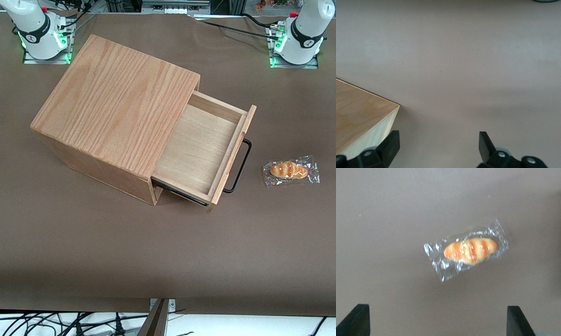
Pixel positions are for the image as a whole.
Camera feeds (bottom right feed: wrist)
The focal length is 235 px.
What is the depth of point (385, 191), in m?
0.573
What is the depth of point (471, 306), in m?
0.594
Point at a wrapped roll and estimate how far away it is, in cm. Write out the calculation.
Position in the image: (467, 249)
Edge pixels: (446, 258), (497, 245)
Size in the image = √((497 - 446)² + (258 - 245)²) = 53 px
Actual size ≈ 12.7 cm
Depth = focal length × actual size / size in the image = 235 × 12.7 / 53 = 56.3 cm
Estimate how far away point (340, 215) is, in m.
0.576
